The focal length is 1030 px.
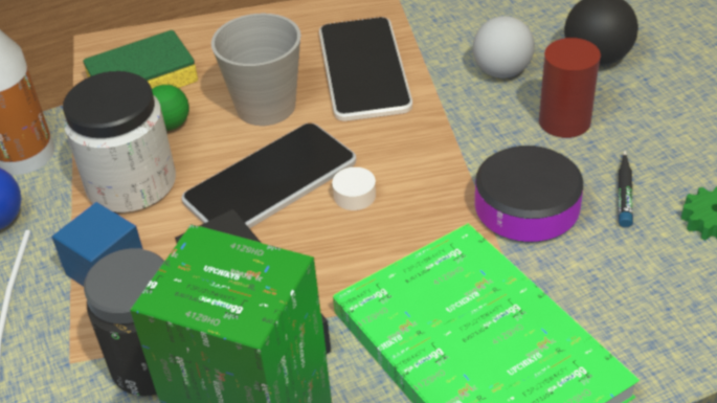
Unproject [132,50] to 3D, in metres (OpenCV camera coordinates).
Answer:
(-0.221, -0.147, 1.002)

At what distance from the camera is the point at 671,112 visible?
36.65 inches

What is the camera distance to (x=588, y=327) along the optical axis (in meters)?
0.76

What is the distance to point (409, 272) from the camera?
0.78 m

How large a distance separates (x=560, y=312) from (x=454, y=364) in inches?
3.54

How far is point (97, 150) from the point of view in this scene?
2.692ft

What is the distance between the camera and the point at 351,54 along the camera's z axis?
3.304 ft

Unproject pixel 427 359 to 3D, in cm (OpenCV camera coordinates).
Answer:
(4.8, 11.1, 72.2)

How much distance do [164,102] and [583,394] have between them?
0.45 m

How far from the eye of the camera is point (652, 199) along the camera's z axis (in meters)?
0.85

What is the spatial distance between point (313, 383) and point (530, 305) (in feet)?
0.71

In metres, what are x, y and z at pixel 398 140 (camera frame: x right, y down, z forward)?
(0.035, -0.054, 0.924)

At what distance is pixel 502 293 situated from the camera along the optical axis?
30.01 inches

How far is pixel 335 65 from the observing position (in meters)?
1.00

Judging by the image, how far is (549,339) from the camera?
0.73 meters
